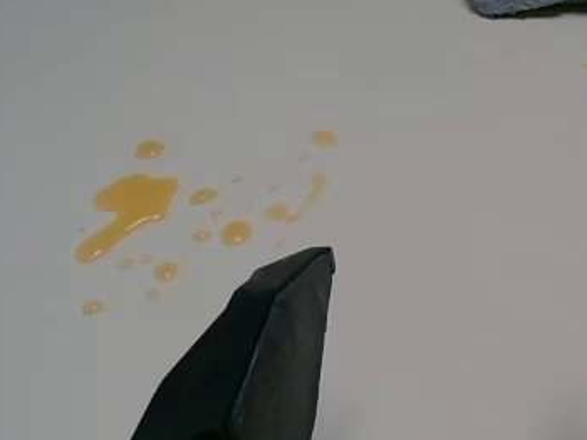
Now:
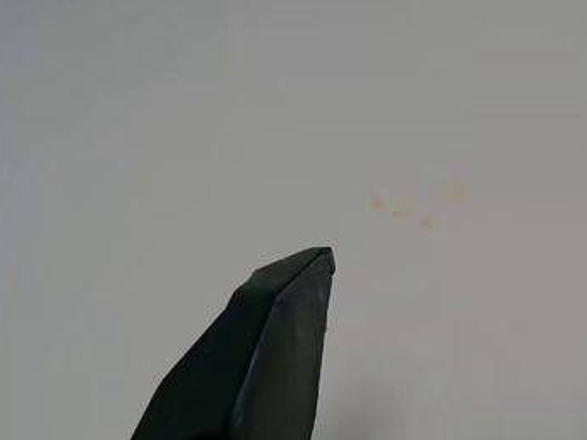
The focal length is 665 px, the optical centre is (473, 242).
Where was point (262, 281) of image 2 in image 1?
on the gripper
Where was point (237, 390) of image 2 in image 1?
on the gripper
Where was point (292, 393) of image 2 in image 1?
on the gripper
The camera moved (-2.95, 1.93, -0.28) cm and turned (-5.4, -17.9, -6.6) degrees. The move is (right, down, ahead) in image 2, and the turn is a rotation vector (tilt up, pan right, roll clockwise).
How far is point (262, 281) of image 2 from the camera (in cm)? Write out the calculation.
In image 1: it moves with the camera, so can't triangulate
Depth by eye ≈ 10.1 cm
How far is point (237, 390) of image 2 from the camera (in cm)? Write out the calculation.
In image 1: it moves with the camera, so can't triangulate
Depth by eye ≈ 7.9 cm
